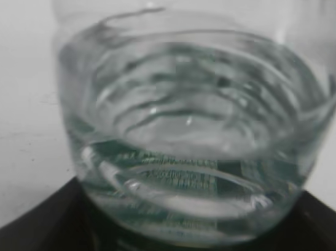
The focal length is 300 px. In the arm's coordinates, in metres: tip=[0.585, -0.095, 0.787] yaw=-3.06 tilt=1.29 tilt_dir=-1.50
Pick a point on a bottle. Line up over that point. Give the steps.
Bottle: at (201, 129)
Going straight down, the gripper lands at: (178, 225)
Offset right in the image: about 0.015 m
Offset up in the image: about 0.067 m
Image right, in the arm's axes = (cos(yaw), sin(yaw)) = (cos(-3.06), sin(-3.06)) = (-0.997, -0.082)
Image up, in the arm's axes = (-sin(yaw), cos(yaw)) = (0.082, -0.997)
Move = offset right * image right + offset up * image up = 0.015 * (-0.997, -0.082) + 0.067 * (0.082, -0.997) = (-0.009, -0.068) m
Goal = tip + move = (0.585, -0.095) + (-0.009, -0.068) = (0.576, -0.163) m
Distance to move = sqrt((-0.009)^2 + (-0.068)^2) = 0.069 m
Lined up to begin with (within 0.02 m)? 0.069 >= 0.02, so no
